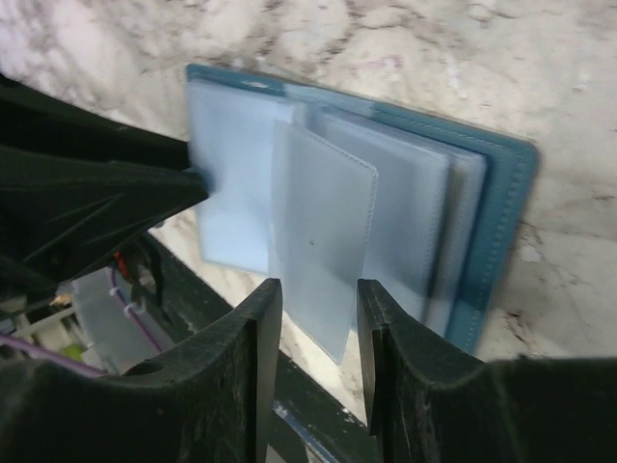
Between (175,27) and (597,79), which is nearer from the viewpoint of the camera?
(597,79)

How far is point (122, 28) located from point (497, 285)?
0.864 feet

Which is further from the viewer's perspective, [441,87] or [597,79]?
[441,87]

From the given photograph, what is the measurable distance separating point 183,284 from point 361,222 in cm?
25.4

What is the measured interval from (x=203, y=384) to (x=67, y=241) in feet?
0.53

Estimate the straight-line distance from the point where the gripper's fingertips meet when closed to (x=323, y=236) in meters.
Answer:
0.02

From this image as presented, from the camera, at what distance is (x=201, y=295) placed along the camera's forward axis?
0.34 meters

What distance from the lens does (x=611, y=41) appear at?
0.305 ft

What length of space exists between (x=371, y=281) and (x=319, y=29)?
0.10 metres

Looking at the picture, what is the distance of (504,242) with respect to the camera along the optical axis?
0.415 feet

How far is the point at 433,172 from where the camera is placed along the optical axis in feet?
0.42

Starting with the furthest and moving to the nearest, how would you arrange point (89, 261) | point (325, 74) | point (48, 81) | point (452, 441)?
1. point (48, 81)
2. point (89, 261)
3. point (325, 74)
4. point (452, 441)

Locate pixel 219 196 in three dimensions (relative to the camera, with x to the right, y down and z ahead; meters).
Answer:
(-0.042, -0.017, 0.201)

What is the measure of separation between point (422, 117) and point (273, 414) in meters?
0.27

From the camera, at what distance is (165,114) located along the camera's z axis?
26.8 cm

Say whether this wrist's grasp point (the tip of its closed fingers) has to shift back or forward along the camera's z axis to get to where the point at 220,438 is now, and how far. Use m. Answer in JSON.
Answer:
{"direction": "back", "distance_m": 0.079}

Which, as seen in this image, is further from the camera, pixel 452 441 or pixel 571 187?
pixel 571 187

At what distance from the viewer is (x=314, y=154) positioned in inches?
6.06

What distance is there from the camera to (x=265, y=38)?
17.8 centimetres

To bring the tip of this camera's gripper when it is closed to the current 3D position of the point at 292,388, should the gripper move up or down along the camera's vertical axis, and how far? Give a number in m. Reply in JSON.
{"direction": "down", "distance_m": 0.089}

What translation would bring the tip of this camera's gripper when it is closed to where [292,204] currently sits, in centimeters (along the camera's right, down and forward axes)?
(-1.1, -3.1, 2.3)

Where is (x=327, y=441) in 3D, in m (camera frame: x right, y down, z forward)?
(0.013, 0.142, 0.280)

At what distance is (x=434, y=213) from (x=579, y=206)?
41 mm

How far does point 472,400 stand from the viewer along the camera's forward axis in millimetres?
38

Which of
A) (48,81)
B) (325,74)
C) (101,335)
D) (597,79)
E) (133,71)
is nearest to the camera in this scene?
(597,79)

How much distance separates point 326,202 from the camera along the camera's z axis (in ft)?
0.51

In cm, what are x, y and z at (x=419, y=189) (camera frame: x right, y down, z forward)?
(3.6, -1.4, 13.3)
